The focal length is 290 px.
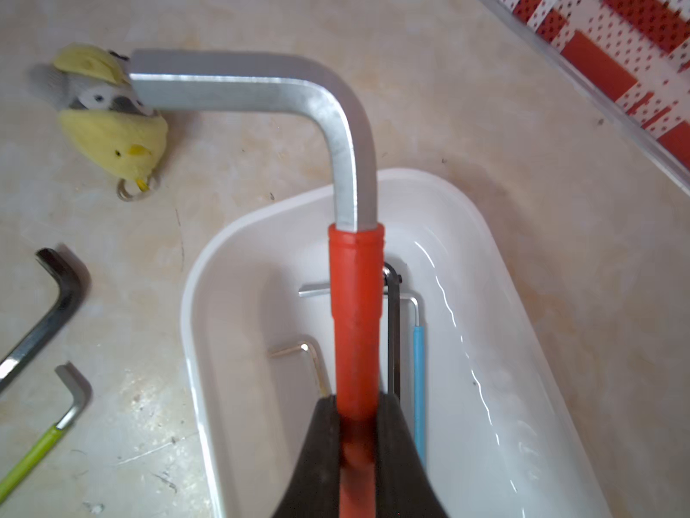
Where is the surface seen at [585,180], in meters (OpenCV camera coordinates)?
(0.197, -0.060, 0.232)

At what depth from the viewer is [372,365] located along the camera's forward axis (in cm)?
7.7

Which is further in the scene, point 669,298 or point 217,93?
point 669,298

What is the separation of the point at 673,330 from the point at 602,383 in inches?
2.69

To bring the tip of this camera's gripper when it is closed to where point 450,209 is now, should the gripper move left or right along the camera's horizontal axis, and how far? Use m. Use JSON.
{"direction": "right", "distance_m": 0.057}

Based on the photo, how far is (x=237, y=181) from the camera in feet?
0.767

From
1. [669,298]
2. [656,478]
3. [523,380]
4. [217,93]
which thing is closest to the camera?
[217,93]

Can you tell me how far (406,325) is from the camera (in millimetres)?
211

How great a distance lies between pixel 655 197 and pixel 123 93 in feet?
1.331

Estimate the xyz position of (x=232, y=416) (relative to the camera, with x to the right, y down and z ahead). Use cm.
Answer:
(-5.7, 7.5, 15.1)

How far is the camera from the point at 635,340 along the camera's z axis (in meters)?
0.204

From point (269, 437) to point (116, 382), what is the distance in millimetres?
115

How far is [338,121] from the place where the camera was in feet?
0.208

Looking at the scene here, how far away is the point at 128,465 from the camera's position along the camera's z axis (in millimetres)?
193

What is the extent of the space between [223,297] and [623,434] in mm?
274

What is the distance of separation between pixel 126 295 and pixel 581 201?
0.357m

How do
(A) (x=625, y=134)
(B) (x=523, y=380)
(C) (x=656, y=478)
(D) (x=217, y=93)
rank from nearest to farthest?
(D) (x=217, y=93) < (B) (x=523, y=380) < (C) (x=656, y=478) < (A) (x=625, y=134)

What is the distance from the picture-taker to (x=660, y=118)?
0.798 feet

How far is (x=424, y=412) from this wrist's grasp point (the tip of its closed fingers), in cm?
12.0

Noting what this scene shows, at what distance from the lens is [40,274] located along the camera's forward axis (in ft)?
0.727

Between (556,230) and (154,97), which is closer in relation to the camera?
(154,97)

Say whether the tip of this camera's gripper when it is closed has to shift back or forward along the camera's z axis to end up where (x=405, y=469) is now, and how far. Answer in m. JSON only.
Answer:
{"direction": "back", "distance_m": 0.034}

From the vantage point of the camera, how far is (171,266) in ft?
0.722

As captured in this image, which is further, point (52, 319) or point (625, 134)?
point (625, 134)

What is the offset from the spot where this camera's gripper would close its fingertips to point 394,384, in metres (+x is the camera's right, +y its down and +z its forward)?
(0.031, 0.030, 0.102)

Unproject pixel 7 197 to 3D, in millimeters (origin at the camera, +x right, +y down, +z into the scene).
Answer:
(-267, -45, 235)

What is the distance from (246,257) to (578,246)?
245mm
